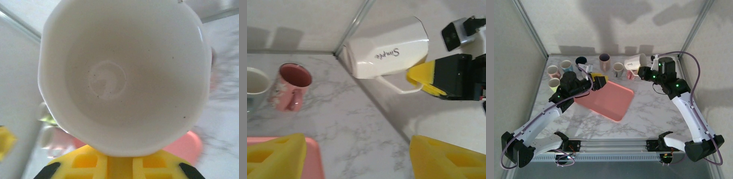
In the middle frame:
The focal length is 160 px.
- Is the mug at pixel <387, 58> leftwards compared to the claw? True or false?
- false
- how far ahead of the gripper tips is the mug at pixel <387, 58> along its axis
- Approximately 14.6 cm.
